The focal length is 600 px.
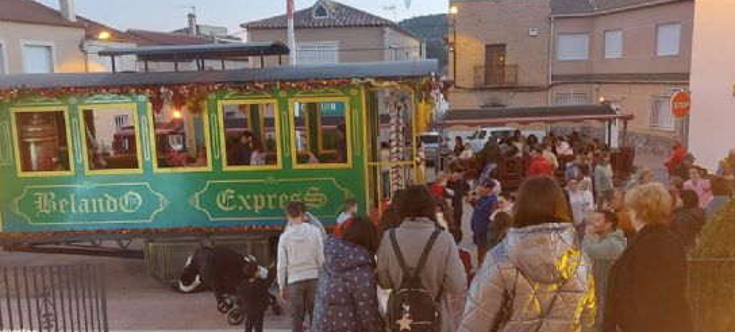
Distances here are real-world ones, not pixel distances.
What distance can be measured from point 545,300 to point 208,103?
7.67 metres

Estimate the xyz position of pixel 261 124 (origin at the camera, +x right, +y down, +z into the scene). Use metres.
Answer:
(-2.05, -0.80, 11.67)

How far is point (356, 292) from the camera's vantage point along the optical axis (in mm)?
3884

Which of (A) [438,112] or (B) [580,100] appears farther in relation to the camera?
(B) [580,100]

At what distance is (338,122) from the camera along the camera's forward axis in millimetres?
13731

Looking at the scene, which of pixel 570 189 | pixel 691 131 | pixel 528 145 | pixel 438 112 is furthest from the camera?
pixel 438 112

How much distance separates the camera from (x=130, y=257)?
33.9ft

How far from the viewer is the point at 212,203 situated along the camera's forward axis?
9566 millimetres

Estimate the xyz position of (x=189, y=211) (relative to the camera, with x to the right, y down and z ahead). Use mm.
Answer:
(-2820, 719, 9596)

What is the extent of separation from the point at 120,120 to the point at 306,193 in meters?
21.7

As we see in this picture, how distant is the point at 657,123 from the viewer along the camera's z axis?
2461 centimetres

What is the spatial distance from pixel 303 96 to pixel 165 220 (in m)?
2.97

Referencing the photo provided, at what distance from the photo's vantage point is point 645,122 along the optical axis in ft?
83.0

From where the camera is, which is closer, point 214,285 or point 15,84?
point 214,285

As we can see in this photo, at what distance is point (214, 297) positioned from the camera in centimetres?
890

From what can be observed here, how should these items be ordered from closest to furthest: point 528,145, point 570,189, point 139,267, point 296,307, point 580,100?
point 296,307 < point 570,189 < point 139,267 < point 528,145 < point 580,100

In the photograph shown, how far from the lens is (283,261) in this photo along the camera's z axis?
604 centimetres

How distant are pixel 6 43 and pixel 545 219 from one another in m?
26.9

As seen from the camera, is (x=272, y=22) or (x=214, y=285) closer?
(x=214, y=285)

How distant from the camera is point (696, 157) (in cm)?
1463

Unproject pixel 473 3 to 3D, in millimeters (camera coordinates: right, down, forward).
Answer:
(5069, -7774, 28660)

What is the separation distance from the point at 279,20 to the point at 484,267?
32.5m

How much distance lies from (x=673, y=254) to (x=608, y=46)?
27.3 m
